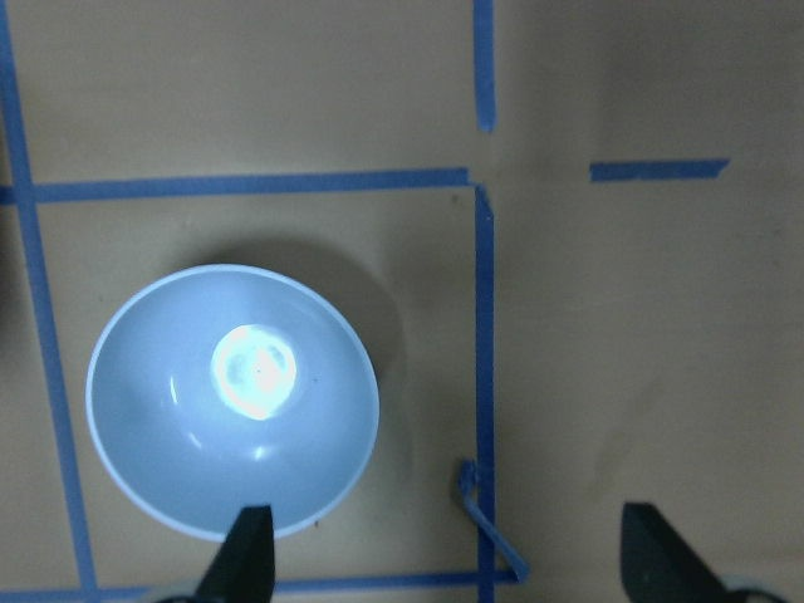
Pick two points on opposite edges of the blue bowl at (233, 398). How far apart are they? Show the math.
Real size: about 13.8 cm
Edges: (88, 413), (377, 389)
Size in pixels = sqrt((377 - 88)^2 + (413 - 389)^2) = 290 px
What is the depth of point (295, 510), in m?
0.298
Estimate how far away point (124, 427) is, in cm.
29.2
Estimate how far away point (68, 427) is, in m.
0.331
